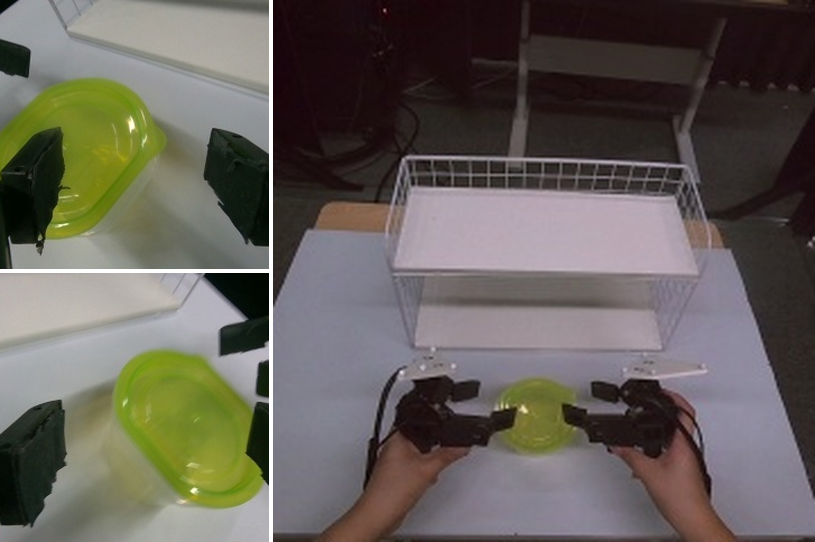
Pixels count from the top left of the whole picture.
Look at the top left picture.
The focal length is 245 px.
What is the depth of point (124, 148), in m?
0.135
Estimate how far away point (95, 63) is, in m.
0.282
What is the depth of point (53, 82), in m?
0.288
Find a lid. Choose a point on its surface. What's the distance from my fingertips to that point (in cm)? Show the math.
Where the fingertips would meet: at (129, 148), depth ≈ 11.2 cm
Lid: at (77, 148), depth ≈ 15.0 cm
Forward = object depth − fingertip depth = 15.0 − 11.2 = 3.8 cm
Right of the fingertips ≈ -2.9 cm
Down from the fingertips ≈ 0.2 cm
Total distance = √(forward² + right² + down²) = √(3.8² + (-2.9)² + 0.2²) = 4.8 cm
